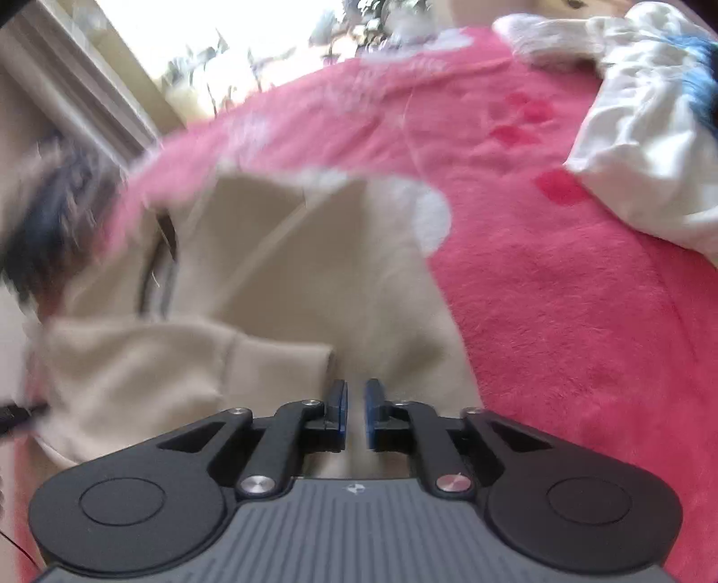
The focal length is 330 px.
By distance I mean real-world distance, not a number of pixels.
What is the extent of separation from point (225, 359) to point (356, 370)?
82 millimetres

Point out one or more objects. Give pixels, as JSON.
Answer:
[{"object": "crumpled white garment", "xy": [642, 135]}]

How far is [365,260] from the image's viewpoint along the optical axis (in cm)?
19.5

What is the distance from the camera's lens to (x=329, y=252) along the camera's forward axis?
205 millimetres

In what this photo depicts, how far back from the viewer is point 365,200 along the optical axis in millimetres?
211

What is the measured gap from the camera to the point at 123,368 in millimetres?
229

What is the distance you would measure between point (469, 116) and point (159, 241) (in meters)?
0.366

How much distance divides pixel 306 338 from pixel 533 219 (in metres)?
0.176

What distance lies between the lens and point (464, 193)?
0.245 m

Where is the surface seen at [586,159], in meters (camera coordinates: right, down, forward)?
(0.199, -0.129, 0.219)

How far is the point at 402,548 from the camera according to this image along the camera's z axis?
40 mm

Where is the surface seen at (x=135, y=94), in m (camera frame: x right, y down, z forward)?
(-1.141, -1.109, 1.193)

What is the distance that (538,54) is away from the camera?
0.931 feet

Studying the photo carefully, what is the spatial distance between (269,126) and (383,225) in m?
0.333

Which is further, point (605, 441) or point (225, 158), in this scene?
point (225, 158)

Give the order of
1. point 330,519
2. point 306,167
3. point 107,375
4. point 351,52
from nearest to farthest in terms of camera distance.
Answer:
1. point 330,519
2. point 107,375
3. point 306,167
4. point 351,52

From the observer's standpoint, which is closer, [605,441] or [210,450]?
[210,450]

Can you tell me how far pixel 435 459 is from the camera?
0.217ft
